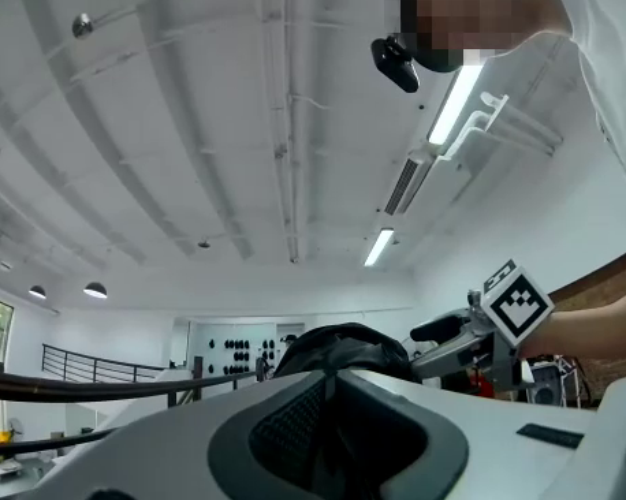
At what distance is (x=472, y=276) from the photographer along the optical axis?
9.162 ft

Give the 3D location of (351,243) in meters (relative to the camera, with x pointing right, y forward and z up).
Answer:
(0.814, 4.278, 0.136)

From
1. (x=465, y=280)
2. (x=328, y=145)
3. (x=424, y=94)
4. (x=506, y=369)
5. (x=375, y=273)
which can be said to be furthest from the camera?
(x=375, y=273)

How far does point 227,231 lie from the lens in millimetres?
3746

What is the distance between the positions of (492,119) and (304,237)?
3.179 m

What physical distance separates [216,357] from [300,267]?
3.660 meters

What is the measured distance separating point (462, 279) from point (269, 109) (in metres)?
3.708

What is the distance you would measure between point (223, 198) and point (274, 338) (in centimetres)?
397.9

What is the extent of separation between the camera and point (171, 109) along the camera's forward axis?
1.832m

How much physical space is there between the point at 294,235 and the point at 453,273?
297.6 cm

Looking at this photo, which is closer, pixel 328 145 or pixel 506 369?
pixel 506 369

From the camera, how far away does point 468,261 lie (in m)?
2.921

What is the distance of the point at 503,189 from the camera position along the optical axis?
225.0 cm

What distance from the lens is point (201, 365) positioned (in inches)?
146.75

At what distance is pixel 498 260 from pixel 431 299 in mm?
1750

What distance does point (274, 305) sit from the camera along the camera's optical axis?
4393 millimetres

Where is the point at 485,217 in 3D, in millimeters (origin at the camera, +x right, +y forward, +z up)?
(2634, 2585, 557)

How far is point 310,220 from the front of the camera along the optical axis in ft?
12.054

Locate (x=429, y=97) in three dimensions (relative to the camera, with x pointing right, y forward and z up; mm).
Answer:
(1180, 1735, 1631)

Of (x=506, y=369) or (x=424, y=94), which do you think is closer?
(x=506, y=369)

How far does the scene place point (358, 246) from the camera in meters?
4.386

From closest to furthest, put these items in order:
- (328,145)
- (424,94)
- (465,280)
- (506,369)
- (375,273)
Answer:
(506,369)
(424,94)
(328,145)
(465,280)
(375,273)

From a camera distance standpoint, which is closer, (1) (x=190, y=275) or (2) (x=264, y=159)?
(2) (x=264, y=159)
